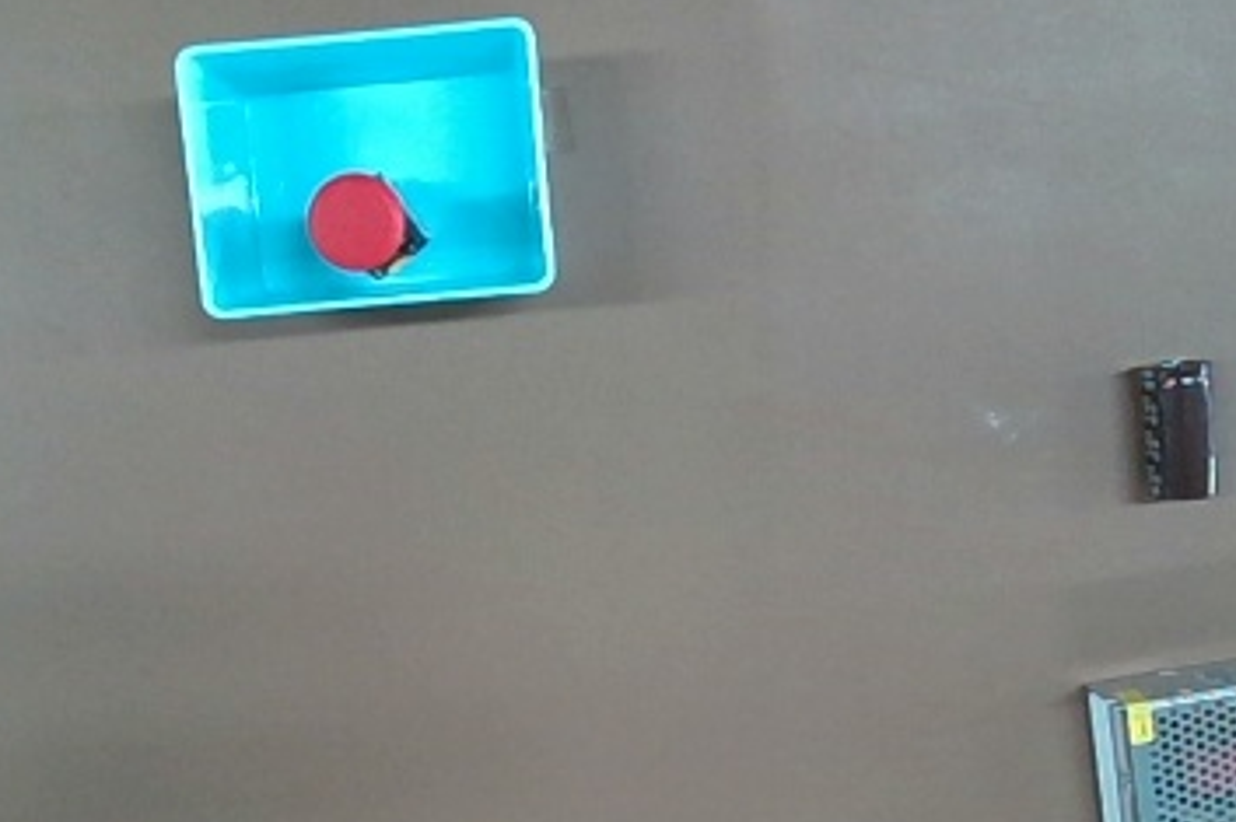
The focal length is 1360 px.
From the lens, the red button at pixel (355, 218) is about 21.1 inches away.
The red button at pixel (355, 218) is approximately 1.5 inches in width.
